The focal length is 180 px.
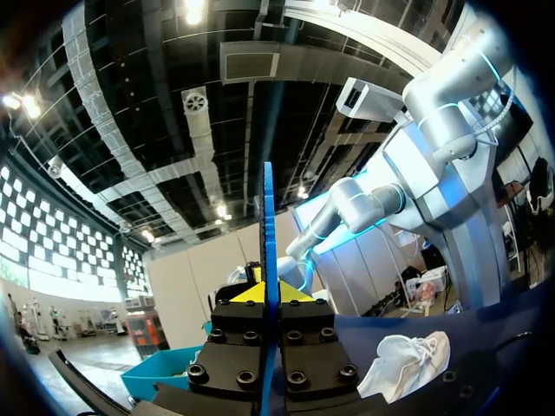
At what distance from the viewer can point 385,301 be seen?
2.19 m

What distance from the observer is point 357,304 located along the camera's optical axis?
7.332ft

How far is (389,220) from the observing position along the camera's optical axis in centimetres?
71.6

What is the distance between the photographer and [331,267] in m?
2.35

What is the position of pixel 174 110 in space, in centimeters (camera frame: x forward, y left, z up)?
(341.6, 243.0, 244.4)

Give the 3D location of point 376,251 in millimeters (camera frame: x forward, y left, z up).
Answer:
(2512, -1572, -617)

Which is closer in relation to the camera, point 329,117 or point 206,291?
point 206,291

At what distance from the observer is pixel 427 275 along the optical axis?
168.0 centimetres

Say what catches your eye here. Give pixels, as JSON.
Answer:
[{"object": "shoe", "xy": [408, 363]}, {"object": "insole", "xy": [268, 225]}]

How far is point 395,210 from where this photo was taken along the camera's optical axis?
0.62m

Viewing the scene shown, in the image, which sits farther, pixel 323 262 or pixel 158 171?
pixel 158 171

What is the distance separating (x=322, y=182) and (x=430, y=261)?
5.85 m

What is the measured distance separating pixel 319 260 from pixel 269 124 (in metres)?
3.77

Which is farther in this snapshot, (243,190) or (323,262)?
(243,190)

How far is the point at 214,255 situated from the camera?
235.4cm

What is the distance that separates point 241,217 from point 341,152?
4.73 meters

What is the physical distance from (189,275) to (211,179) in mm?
3739

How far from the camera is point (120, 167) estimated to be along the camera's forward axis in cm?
357.3
